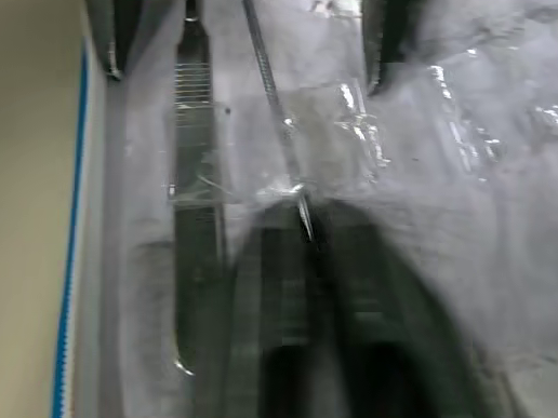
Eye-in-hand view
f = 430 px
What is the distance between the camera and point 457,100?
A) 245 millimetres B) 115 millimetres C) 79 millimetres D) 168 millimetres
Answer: B)
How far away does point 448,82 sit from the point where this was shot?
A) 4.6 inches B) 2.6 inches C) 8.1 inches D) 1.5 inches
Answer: A)
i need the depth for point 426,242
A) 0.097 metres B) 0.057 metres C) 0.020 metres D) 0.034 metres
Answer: A)
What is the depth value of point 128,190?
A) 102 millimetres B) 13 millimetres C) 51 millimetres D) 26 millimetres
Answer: A)
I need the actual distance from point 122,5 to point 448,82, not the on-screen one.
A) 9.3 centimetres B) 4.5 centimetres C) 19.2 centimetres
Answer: A)
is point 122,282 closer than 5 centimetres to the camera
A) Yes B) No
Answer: B)
